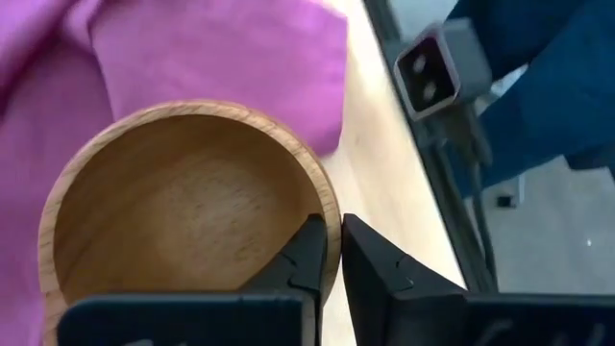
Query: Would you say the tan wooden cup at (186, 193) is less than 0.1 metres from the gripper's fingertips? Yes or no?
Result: Yes
